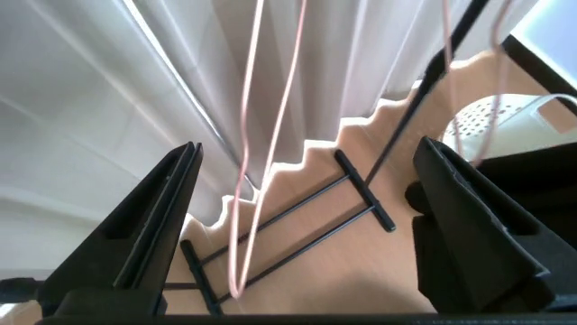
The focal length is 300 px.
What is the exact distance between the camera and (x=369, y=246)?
1148 mm

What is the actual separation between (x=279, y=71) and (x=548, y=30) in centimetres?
125.1

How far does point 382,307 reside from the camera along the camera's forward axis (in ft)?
3.445

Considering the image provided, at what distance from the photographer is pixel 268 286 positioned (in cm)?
112.4

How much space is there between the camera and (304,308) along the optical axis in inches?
42.44

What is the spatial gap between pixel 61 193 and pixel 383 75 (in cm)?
106.9

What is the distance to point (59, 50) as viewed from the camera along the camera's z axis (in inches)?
17.03

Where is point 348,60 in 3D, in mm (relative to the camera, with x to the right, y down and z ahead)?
(172, -281, 812)

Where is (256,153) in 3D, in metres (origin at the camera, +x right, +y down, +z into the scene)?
(-0.109, -0.031, 1.100)

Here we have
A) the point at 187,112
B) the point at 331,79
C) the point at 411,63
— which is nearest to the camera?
the point at 187,112

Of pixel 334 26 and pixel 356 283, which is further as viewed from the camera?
pixel 356 283

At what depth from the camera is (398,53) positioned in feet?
3.318

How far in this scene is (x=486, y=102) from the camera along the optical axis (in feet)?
3.411

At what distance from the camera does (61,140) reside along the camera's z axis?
56.3 cm

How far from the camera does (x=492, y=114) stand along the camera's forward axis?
109.5 cm

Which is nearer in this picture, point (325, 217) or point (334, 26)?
point (334, 26)

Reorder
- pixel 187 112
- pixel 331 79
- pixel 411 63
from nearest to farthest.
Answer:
pixel 187 112 < pixel 331 79 < pixel 411 63

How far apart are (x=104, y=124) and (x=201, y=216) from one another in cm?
61.6

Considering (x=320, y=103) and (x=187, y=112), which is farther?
(x=320, y=103)

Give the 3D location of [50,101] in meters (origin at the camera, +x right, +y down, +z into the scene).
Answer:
(-0.389, -0.100, 0.484)

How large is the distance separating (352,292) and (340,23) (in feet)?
2.965

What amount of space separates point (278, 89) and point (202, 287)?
80.3 centimetres

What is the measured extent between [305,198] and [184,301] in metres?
0.621
